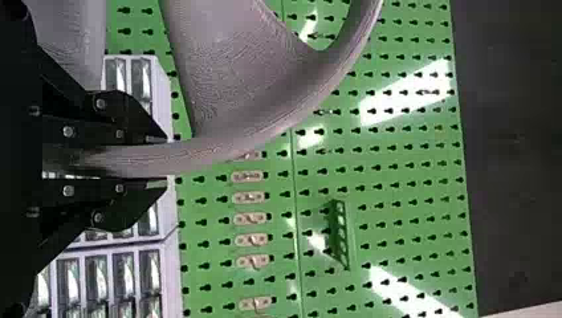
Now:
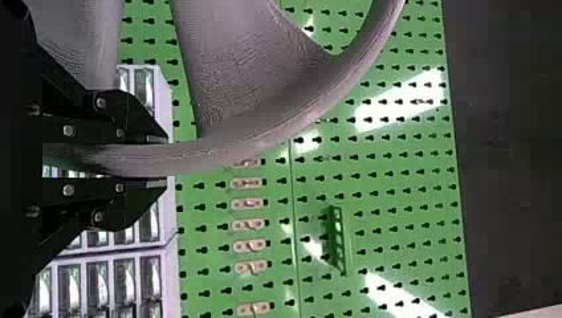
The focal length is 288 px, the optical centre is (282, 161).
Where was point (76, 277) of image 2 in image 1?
[75, 271]
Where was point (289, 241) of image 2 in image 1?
[291, 235]
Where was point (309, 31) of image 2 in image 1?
[311, 20]
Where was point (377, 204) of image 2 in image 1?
[380, 198]
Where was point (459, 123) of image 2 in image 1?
[466, 114]
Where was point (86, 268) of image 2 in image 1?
[85, 262]
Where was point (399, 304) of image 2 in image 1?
[404, 298]
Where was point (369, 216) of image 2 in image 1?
[372, 210]
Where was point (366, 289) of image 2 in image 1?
[369, 283]
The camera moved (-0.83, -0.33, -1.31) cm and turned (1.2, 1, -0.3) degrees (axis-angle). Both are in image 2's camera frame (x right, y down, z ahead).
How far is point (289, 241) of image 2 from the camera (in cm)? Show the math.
In image 1: (291, 235)
Lens distortion: small
Without the rotation = (291, 235) rotated by (-1.2, -1, 0.3) degrees = (286, 241)
Shift in x = 286 − 289 = -3 px, too small to triangulate
Depth ≈ 69.9 cm
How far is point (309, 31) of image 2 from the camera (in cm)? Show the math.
In image 1: (311, 20)
Lens distortion: small
Without the rotation = (311, 20) rotated by (-1.2, -1, 0.3) degrees = (306, 28)
Shift in x = 306 − 309 = -3 px, too small to triangulate
Depth ≈ 75.0 cm
